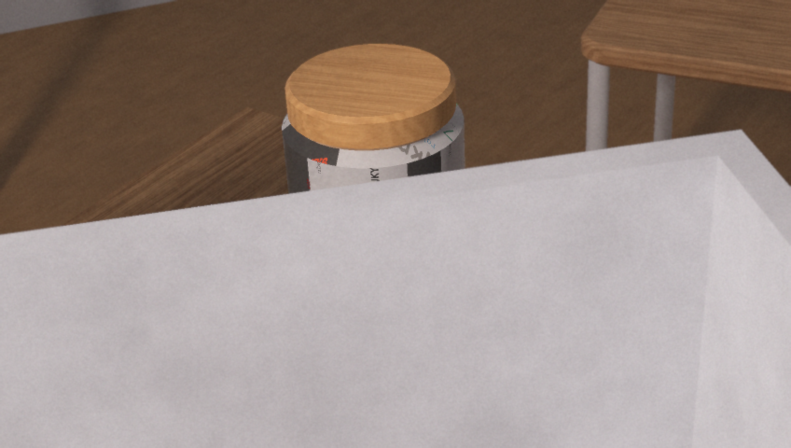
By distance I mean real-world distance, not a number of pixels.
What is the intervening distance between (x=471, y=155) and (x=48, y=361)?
214.3 cm

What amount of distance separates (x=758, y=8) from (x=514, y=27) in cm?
110.3

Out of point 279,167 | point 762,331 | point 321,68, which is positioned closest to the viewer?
point 762,331

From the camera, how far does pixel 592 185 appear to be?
346 mm

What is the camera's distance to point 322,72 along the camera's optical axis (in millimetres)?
572

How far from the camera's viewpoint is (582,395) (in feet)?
1.252

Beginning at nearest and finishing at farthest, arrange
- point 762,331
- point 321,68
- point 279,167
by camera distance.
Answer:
1. point 762,331
2. point 321,68
3. point 279,167

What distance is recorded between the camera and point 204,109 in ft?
8.734

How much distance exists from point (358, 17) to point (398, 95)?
97.15 inches

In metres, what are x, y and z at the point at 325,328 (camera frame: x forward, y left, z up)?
(0.353, 0.018, -0.026)

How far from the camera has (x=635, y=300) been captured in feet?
1.207

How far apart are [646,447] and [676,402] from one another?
0.017 meters

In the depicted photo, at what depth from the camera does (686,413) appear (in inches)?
15.48

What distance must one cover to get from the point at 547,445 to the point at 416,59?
0.762 feet

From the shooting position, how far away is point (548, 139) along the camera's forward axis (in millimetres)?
2502

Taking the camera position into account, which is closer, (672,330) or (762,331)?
(762,331)

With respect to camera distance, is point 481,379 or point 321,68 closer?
point 481,379

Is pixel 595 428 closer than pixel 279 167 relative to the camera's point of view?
Yes

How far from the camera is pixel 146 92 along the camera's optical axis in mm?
2733

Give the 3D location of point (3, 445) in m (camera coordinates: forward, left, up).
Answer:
(0.352, 0.099, -0.056)

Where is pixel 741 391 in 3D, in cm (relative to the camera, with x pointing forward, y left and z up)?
(35.6, -8.8, -4.3)

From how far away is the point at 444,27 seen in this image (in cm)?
292.3

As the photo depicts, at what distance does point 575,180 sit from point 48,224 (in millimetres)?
2091
